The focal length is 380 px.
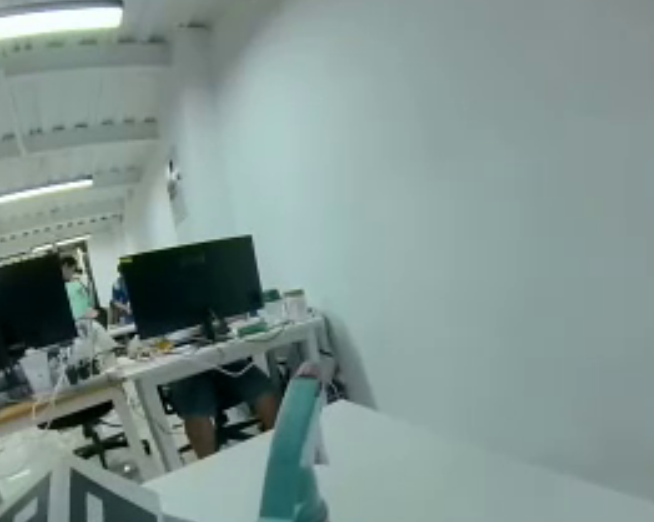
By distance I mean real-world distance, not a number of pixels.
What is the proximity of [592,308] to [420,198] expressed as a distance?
681 millimetres

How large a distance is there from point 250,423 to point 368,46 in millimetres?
1953

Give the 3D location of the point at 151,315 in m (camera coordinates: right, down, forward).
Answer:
(-0.742, 0.205, 1.522)

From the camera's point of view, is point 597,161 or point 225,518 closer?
point 225,518

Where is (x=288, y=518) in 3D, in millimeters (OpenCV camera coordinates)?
(-20, 113, 142)

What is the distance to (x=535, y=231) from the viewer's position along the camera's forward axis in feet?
3.222

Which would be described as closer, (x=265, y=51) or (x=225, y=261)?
(x=225, y=261)

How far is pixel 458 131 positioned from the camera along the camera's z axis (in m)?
1.161

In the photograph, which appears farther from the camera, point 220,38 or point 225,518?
point 220,38

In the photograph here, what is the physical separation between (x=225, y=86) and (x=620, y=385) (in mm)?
2646

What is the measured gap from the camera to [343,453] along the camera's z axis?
488 millimetres

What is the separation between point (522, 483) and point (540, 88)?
992 mm

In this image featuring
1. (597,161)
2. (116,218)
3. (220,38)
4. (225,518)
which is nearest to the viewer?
(225,518)

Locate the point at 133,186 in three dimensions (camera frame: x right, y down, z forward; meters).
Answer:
(-2.684, -1.122, 5.174)

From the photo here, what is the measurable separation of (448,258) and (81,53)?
290.0cm

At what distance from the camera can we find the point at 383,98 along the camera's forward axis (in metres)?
1.403

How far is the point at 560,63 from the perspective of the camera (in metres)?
0.866

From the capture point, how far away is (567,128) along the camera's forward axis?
87.6 cm

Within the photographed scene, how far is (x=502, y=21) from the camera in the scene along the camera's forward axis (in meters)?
0.979

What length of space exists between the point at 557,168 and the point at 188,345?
4.979ft

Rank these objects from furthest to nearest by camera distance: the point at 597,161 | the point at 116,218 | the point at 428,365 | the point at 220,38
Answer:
the point at 116,218 → the point at 220,38 → the point at 428,365 → the point at 597,161

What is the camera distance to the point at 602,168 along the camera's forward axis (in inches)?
31.94

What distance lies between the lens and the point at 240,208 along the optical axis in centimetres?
250.9
